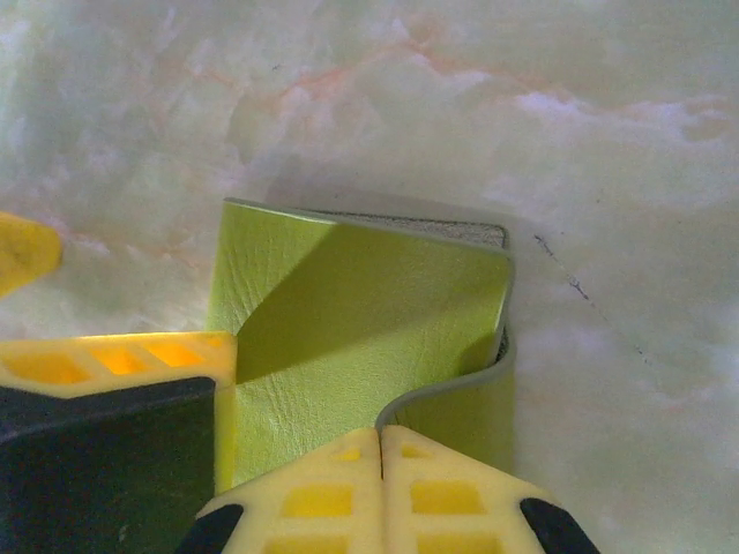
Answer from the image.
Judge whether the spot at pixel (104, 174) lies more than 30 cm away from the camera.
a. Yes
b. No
b
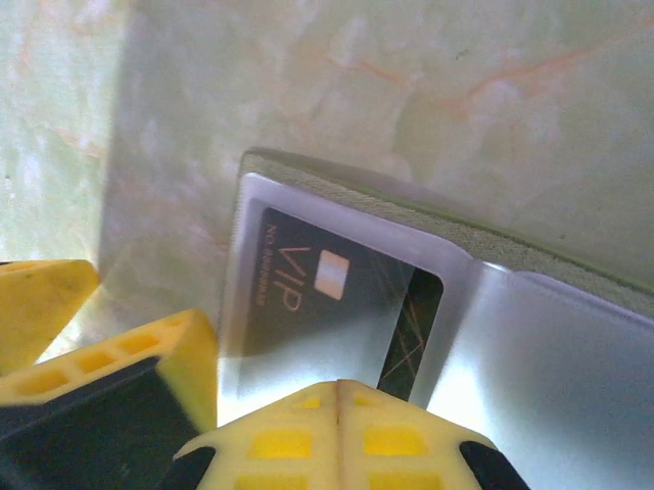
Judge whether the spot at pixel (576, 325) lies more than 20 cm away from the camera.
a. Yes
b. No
b
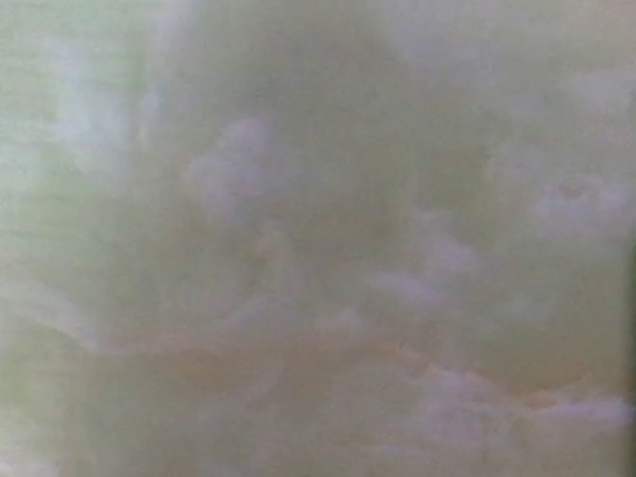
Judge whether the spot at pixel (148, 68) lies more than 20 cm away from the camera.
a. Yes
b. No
b
